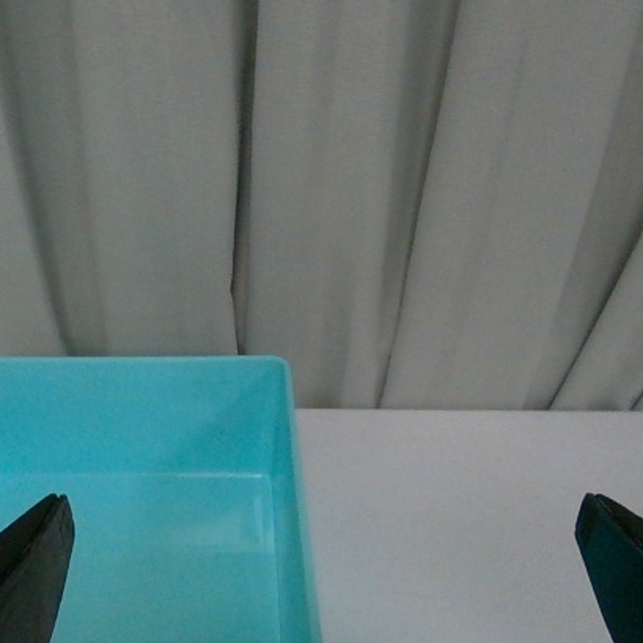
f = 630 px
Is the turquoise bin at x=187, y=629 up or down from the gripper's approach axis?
Go down.
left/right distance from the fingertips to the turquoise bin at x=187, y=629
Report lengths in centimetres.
I'd say 5.1 centimetres left.
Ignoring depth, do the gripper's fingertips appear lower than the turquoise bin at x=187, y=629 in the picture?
No.
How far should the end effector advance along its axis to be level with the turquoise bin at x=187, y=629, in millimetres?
Looks like 165 millimetres.
